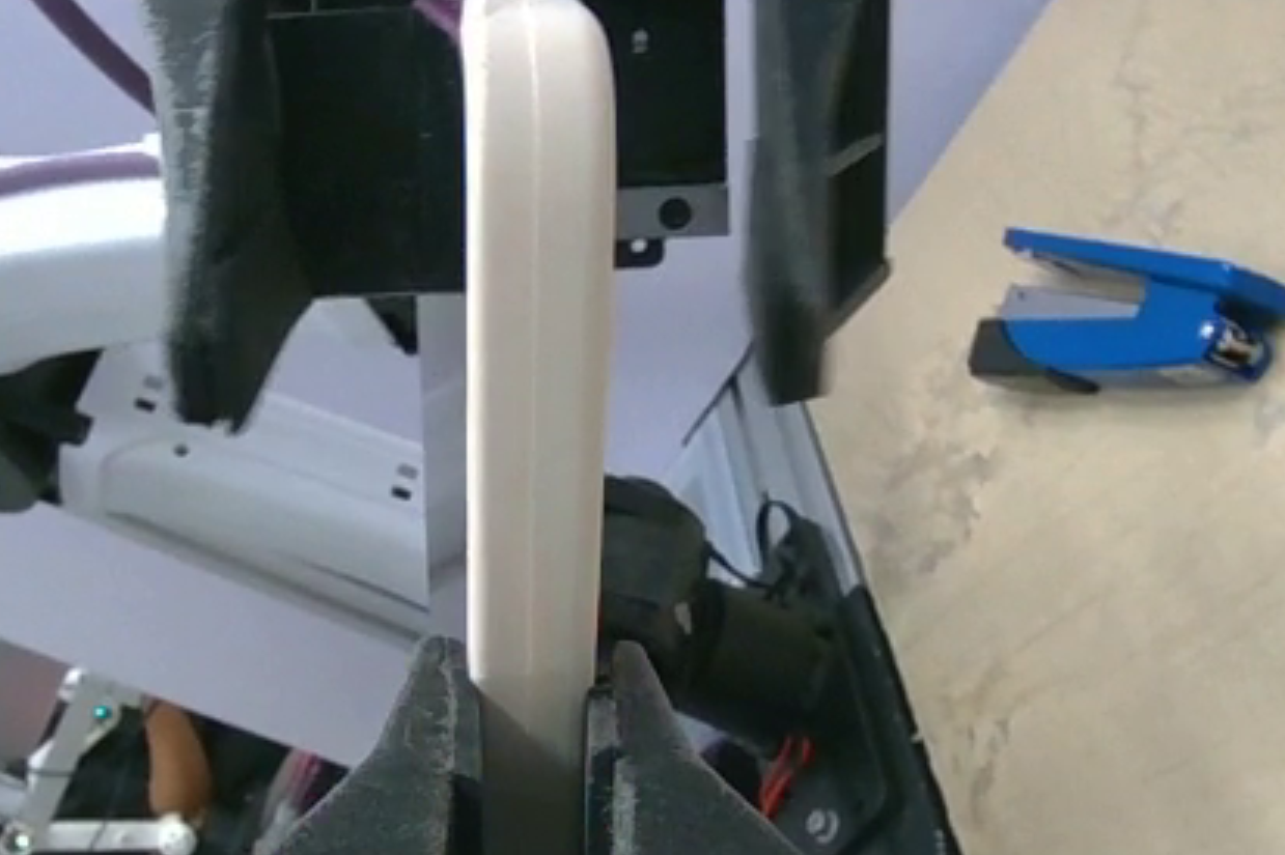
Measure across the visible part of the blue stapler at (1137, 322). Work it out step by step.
Real span ~ 4.7 cm
Opposite edges: (1128, 383), (1150, 248)
Apparent span = sqrt((1150 - 1128)**2 + (383 - 248)**2) = 137 px
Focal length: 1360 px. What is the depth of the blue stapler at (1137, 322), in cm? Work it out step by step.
Depth = focal length * real span / apparent span = 1360 * 4.7 / 137 = 46.7 cm
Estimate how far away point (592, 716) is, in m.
0.115
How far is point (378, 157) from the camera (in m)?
0.236
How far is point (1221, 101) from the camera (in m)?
0.520
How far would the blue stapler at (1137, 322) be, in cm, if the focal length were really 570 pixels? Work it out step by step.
Depth = focal length * real span / apparent span = 570 * 4.7 / 137 = 19.6 cm
